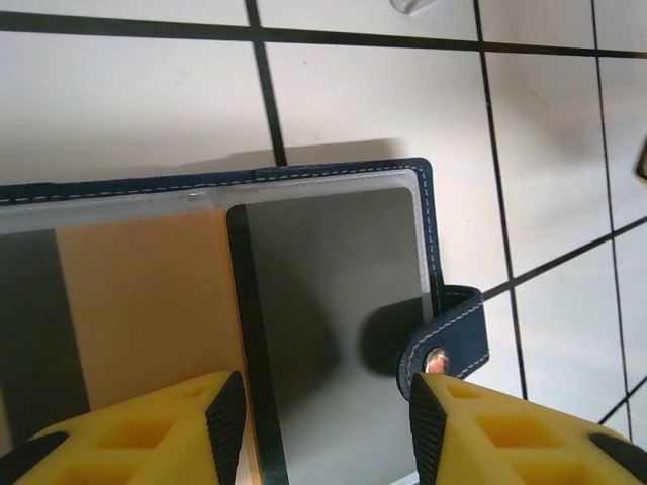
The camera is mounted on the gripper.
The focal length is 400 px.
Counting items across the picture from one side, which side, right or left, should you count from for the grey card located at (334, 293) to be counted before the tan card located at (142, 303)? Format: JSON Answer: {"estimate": "right"}
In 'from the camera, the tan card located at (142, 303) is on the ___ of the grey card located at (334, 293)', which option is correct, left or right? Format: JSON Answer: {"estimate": "left"}
